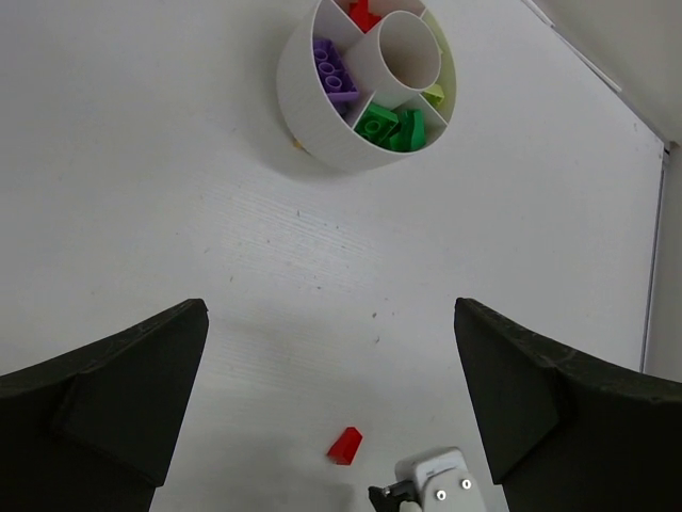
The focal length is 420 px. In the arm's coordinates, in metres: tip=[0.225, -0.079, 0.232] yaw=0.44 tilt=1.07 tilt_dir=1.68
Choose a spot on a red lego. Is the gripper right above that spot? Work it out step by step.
Red lego: pixel (342, 453)
Going straight down, the gripper lands at: (199, 302)
Error right in the picture ~ 0.132 m
Error up in the picture ~ -0.143 m
Picture right, in the arm's axes = (cos(yaw), sin(yaw)) = (cos(0.44), sin(0.44)) = (0.905, 0.426)
Picture up, in the arm's axes = (-sin(yaw), cos(yaw)) = (-0.426, 0.905)
Move = error right * picture right + error up * picture up = 0.132 * (0.905, 0.426) + (-0.143) * (-0.426, 0.905) = (0.180, -0.073) m
Target = tip + move = (0.225, -0.079) + (0.180, -0.073) = (0.405, -0.152) m
Distance to move = sqrt(0.180**2 + (-0.073)**2) = 0.194 m
Lined up (within 0.02 m)? 0.194 >= 0.02, so no
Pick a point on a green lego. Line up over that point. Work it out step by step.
Green lego: pixel (377, 123)
Going straight down, the gripper lands at: (199, 302)
Error right in the picture ~ 0.124 m
Error up in the picture ~ 0.147 m
Picture right, in the arm's axes = (cos(yaw), sin(yaw)) = (cos(0.44), sin(0.44)) = (0.905, 0.426)
Picture up, in the arm's axes = (-sin(yaw), cos(yaw)) = (-0.426, 0.905)
Move = error right * picture right + error up * picture up = 0.124 * (0.905, 0.426) + 0.147 * (-0.426, 0.905) = (0.050, 0.186) m
Target = tip + move = (0.225, -0.079) + (0.050, 0.186) = (0.275, 0.107) m
Distance to move = sqrt(0.050**2 + 0.186**2) = 0.193 m
Lined up before moving (within 0.02 m)? 0.193 >= 0.02, so no
